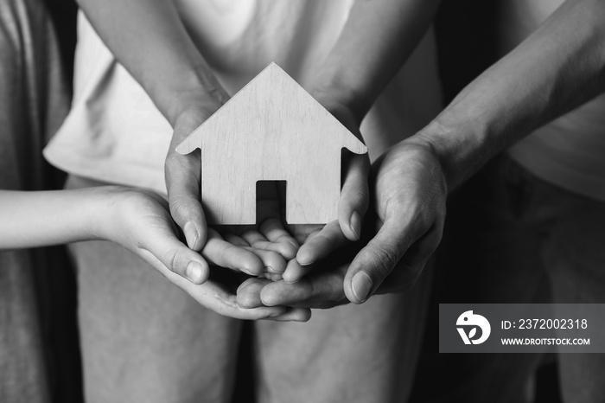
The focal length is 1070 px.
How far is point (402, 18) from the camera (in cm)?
85.9
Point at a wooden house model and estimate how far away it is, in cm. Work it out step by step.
Location: (271, 151)
Opposite edges: (178, 151), (359, 141)
Span in the image = sqrt((359 - 178)**2 + (151 - 141)**2) = 181 px
Physical span ~ 13.0 cm
Distance from the camera = focal length * physical span / span in the image = 1070 * 13.0 / 181 = 76.9 cm
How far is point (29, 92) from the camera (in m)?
0.949
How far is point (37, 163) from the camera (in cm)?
97.8
